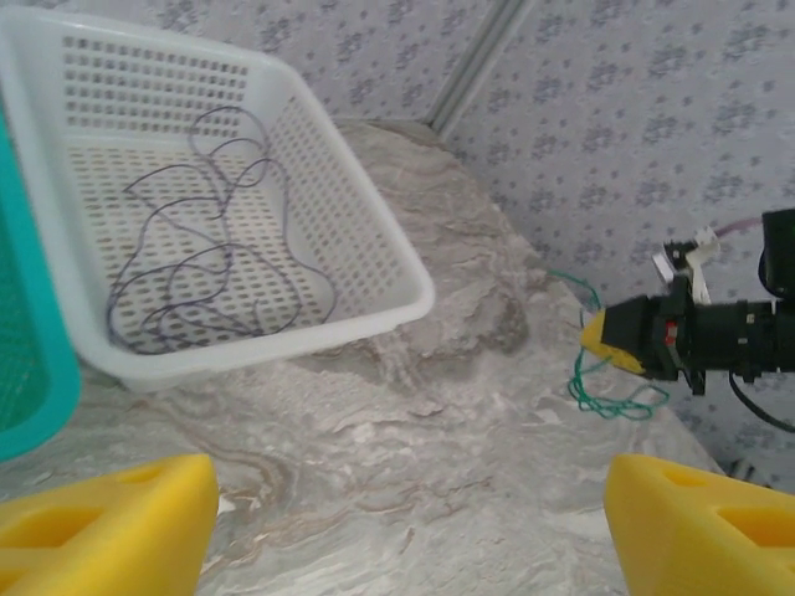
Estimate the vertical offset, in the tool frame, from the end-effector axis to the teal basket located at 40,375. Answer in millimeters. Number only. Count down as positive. 67
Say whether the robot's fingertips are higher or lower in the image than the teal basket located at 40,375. lower
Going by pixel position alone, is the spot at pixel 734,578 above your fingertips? no
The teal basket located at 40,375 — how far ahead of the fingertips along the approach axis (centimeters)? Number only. 13.0
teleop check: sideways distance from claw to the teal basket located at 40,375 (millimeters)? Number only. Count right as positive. -184
